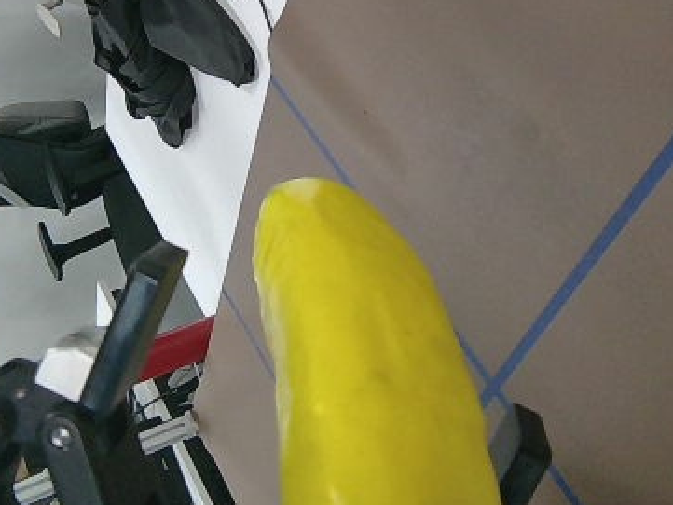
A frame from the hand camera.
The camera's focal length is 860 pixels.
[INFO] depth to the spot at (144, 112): 1396 millimeters
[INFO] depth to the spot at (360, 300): 197 millimeters
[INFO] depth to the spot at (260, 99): 1188 millimeters
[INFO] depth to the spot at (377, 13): 710 millimeters
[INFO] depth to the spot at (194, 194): 1537 millimeters
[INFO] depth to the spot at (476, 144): 656 millimeters
